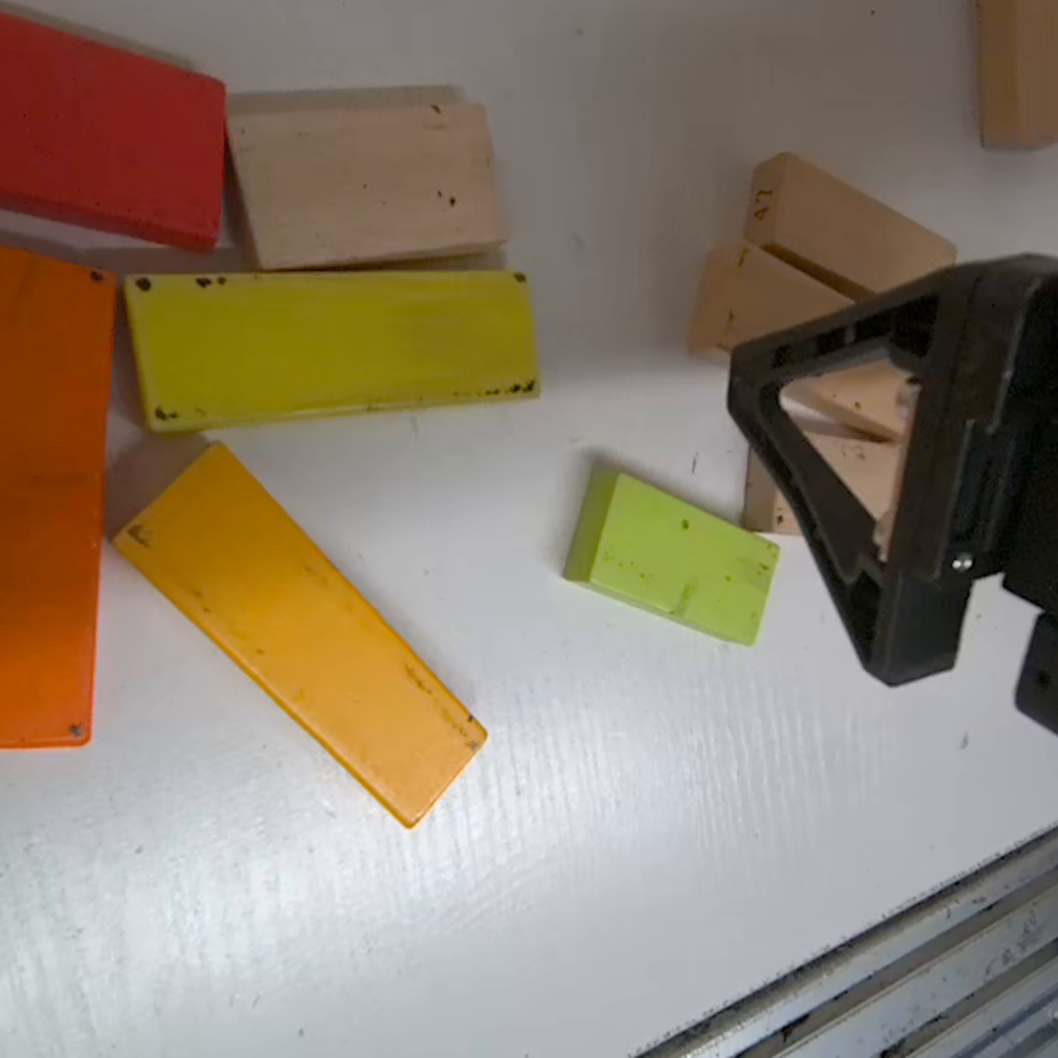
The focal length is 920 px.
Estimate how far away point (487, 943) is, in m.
0.248
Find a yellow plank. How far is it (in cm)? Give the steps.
Location: (248, 346)
Edge pixels: (136, 356), (531, 317)
Size in pixels = sqrt((531 - 136)**2 + (356 - 317)**2) = 397 px
Actual size ~ 8.7 cm
Distance = focal length * actual size / size in pixels = 920 * 8.7 / 397 = 20.2 cm
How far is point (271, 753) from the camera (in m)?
0.215
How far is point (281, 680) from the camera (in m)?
0.201
